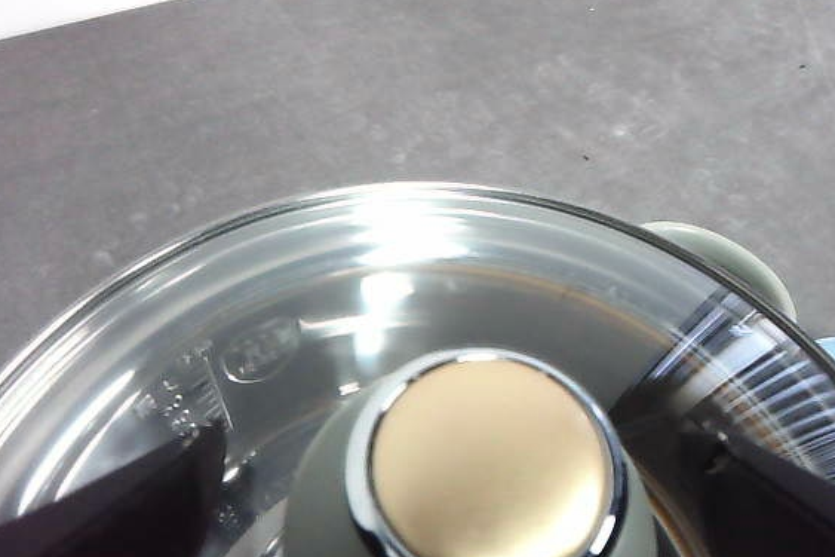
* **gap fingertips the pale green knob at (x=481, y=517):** 2.8 centimetres
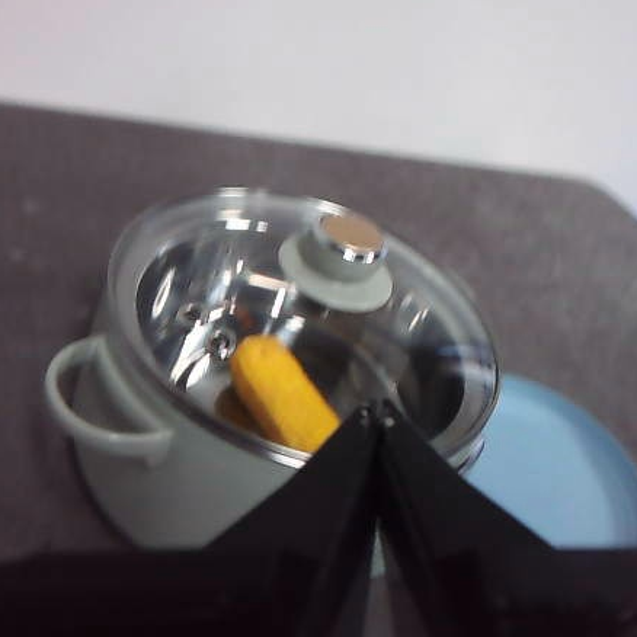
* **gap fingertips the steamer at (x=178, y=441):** 20.4 centimetres
